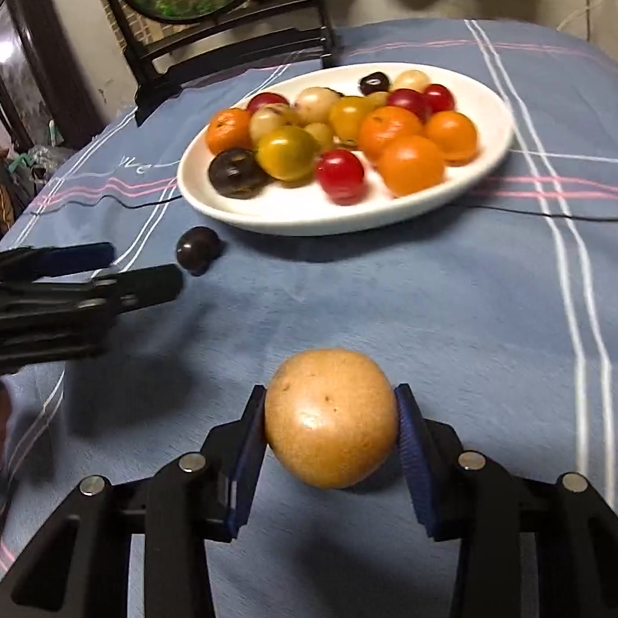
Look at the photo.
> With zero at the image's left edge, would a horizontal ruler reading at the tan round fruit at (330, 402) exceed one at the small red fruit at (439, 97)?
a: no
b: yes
a
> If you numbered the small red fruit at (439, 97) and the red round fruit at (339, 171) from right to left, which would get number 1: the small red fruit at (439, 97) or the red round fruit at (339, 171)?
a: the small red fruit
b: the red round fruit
a
